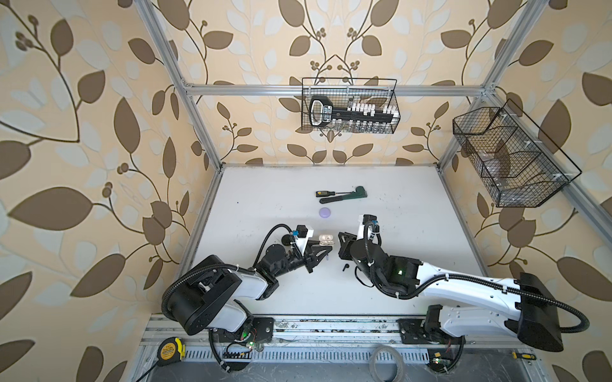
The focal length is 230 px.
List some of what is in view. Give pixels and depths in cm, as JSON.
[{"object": "yellow tape measure", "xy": [171, 350], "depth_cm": 69.4}, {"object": "green handled tool", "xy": [329, 196], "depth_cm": 109.1}, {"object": "purple round earbud case", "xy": [324, 212], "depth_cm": 104.0}]
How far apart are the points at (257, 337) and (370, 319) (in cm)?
36.9
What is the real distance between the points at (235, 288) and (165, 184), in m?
0.589
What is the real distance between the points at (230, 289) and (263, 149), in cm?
82.9
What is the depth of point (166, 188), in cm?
86.5
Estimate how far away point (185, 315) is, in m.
0.427
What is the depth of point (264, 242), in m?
0.779
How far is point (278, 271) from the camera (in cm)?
67.6
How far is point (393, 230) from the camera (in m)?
0.991
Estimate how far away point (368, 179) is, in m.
1.206
